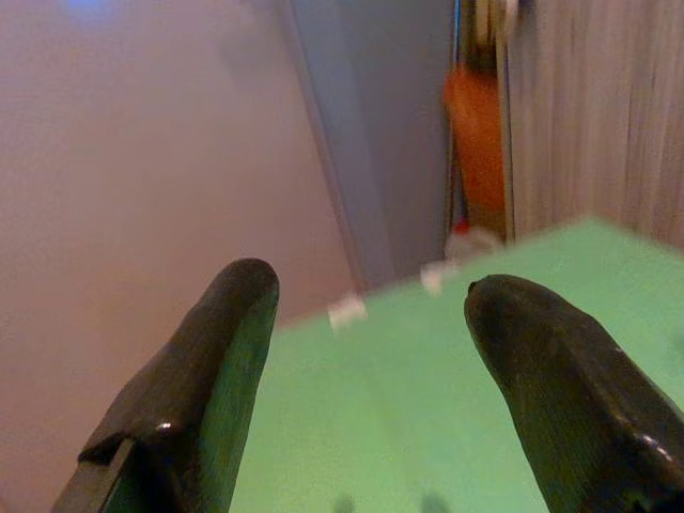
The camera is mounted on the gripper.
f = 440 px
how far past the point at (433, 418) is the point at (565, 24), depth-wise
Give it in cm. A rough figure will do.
24 cm
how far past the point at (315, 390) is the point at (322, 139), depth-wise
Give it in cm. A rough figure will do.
45 cm
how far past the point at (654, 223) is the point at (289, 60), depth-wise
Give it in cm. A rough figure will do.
19 cm
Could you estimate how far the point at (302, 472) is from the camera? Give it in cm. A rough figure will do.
34 cm
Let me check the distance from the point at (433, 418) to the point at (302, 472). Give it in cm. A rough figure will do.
11 cm
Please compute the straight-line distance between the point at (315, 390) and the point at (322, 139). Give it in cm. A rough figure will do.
58 cm
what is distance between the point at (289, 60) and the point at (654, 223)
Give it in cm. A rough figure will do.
65 cm
